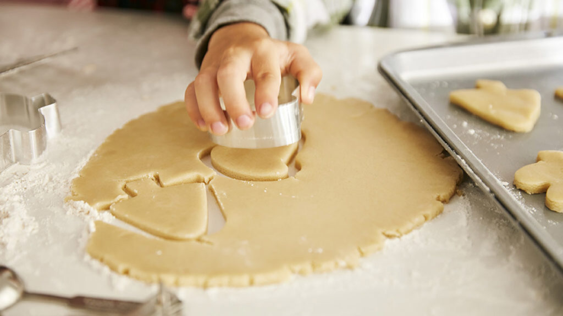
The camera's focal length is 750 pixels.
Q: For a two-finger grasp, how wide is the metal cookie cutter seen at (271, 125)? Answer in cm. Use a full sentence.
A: A gripper closing on the metal cookie cutter seen at (271, 125) needs an opening of about 6.5 centimetres.
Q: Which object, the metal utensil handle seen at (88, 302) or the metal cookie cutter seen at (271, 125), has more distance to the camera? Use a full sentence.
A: Ranking the metal utensil handle seen at (88, 302) and the metal cookie cutter seen at (271, 125) by depth, the farther comes out as the metal cookie cutter.
